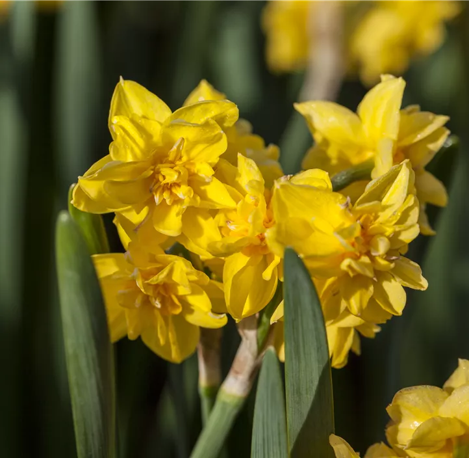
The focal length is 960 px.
1. Ignore everything else; how wide is the green flower stem at 230,393 (inches)? Answer in JSON.
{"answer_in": 0.3}
2. Determine the physical width of the green leaf at 306,365. Answer in inches. Answer in JSON.
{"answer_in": 0.5}
3. Quick check: the cluster of yellow flowers at 256,214 wider than 2 in? Answer in JSON.
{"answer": true}
4. Is the green flower stem at 230,393 nearer to the camera than the green leaf at 306,365, or the other way round? Answer in JSON.
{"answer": "green leaf"}
5. If you stretched a string from the green leaf at 306,365 straight to the cluster of yellow flowers at 256,214, how long would it be (inches)? Answer in JSON.
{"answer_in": 1.8}
